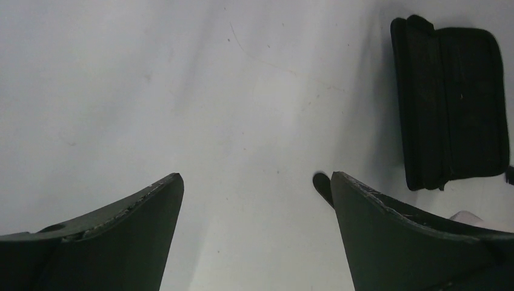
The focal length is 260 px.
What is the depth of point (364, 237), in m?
0.102
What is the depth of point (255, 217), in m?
0.284
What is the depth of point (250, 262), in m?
0.280
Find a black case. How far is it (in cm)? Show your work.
Location: (447, 57)
Edges: (444, 28), (460, 178)
Span in pixels = sqrt((460 - 444)^2 + (178 - 28)^2) = 151 px
Real span ≈ 21.7 cm
Distance from the camera = focal length * real span / span in pixels = 260 * 21.7 / 151 = 37.4 cm
